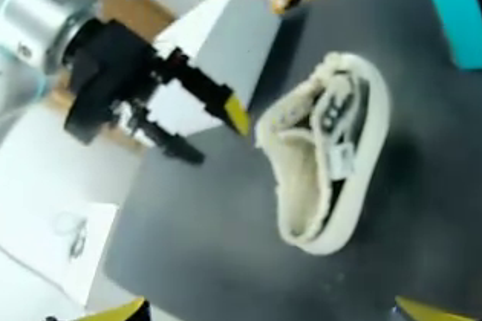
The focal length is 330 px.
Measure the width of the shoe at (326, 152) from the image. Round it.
14cm
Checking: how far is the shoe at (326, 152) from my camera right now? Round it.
31cm
